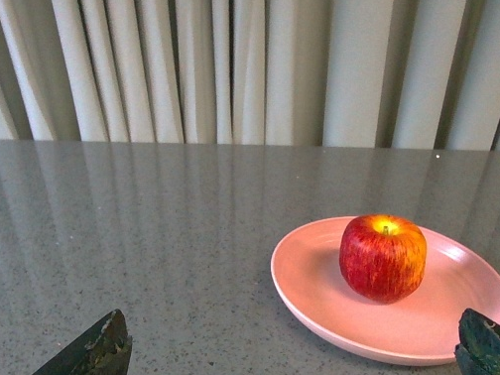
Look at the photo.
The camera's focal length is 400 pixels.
how wide is the apple, more than 4 cm? Write 1 for yes and 0 for no.
1
At what distance from the camera does the apple appear (cm)? Round it.
30 cm
How much distance separates the camera from the plate (cm)? Round it.
31 cm
